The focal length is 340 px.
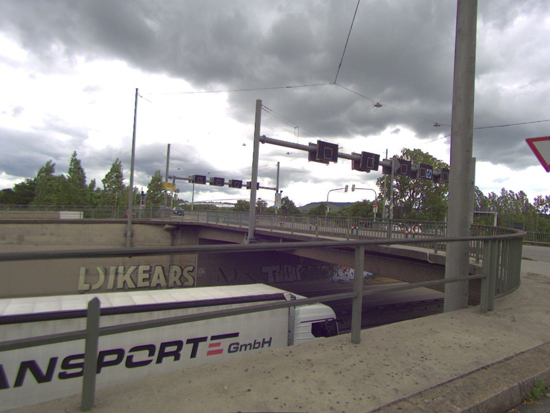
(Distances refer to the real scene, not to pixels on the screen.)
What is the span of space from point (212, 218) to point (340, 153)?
36.5 feet

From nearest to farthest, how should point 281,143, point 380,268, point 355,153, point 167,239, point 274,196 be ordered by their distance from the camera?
point 380,268
point 281,143
point 355,153
point 167,239
point 274,196

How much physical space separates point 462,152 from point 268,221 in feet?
50.7

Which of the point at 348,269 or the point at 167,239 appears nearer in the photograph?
the point at 167,239

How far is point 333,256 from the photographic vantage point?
55.8 ft

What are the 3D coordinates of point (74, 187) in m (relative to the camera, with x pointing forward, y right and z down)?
(42.88, -25.62, -2.33)

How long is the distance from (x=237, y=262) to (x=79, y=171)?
994 inches

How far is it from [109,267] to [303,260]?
851 inches

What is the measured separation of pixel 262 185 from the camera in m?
58.7

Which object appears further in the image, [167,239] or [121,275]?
[167,239]

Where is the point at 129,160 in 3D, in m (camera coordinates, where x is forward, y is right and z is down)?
(30.91, -13.32, -4.09)

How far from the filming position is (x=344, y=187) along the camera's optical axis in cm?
5415

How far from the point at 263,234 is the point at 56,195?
119ft

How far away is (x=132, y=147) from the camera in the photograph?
1220 inches

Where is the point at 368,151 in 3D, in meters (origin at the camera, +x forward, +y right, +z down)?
(25.74, 7.07, -4.01)

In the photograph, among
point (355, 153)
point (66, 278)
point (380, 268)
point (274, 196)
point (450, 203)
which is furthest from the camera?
point (274, 196)

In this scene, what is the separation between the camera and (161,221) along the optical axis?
32530 mm

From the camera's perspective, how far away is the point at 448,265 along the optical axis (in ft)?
16.7

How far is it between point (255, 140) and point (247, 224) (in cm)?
505

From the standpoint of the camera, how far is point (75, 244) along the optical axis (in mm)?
28996

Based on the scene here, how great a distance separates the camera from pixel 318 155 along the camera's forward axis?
922 inches

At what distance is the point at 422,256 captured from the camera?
1112 cm
